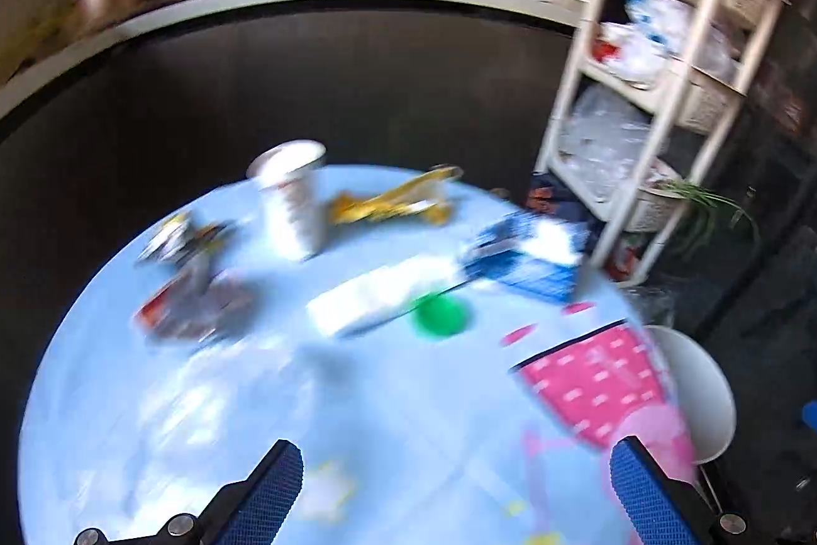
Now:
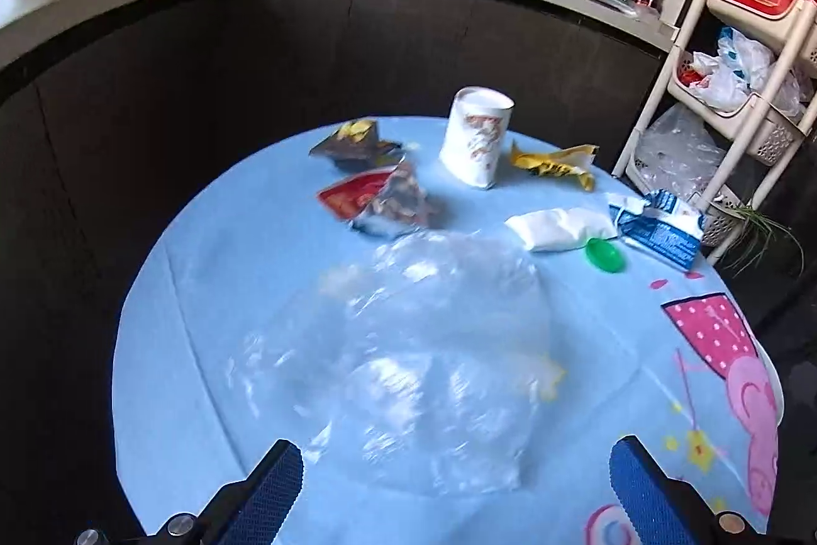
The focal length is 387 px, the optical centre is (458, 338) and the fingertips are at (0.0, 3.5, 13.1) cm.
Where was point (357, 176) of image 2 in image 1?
[172, 282]
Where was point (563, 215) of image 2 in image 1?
[384, 276]
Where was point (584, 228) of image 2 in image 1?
[412, 287]
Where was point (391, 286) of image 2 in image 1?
[174, 419]
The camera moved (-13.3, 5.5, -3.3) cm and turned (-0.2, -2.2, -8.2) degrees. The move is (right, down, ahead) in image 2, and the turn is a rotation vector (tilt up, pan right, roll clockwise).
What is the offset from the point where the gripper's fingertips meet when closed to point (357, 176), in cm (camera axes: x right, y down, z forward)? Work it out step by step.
In image 1: (172, 282)
Lens distortion: too large to triangulate
Estimated depth ≈ 29.6 cm
Right of the camera ≈ -8.5 cm
Down from the camera ≈ -13.6 cm
Offset = (right, down, depth) - fingertips = (-8.5, -13.6, 29.6) - (0.0, 3.5, 13.1) = (-8.5, -17.1, 16.5) cm
Between the fingers? no
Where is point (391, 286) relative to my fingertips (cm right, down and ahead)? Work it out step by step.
In image 1: (174, 419)
Lens distortion: too large to triangulate
Estimated depth ≈ 25.4 cm
Right of the camera = (x - centre x) * depth / focal length = (391 - 458) * 25.4 / 387 = -4.4 cm
Down from the camera = (y - centre y) * depth / focal length = (286 - 338) * 25.4 / 387 = -3.4 cm
Offset = (right, down, depth) - fingertips = (-4.4, -3.4, 25.4) - (0.0, 3.5, 13.1) = (-4.4, -6.9, 12.3) cm
Between the fingers? no
